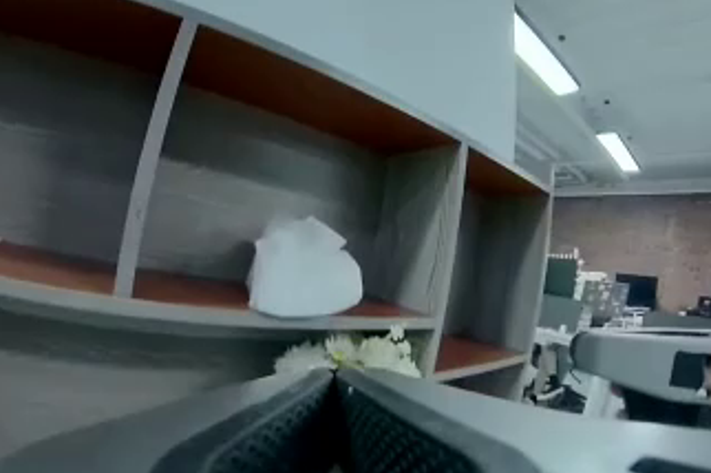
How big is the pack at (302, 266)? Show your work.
Real size ≈ 8.0 cm
Endpoints: (299, 220), (307, 317)
Size in pixels = √((307 - 299)² + (317 - 220)²) = 97 px
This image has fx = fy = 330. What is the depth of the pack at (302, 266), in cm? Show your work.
Distance from the camera = focal length × real size / size in pixels = 330 × 8.0 / 97 = 27.2 cm
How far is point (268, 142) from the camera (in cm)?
38.0
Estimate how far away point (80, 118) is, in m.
0.275
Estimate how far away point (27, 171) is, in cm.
24.9
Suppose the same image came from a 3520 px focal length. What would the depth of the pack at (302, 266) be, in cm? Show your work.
Distance from the camera = focal length × real size / size in pixels = 3520 × 8.0 / 97 = 290.3 cm
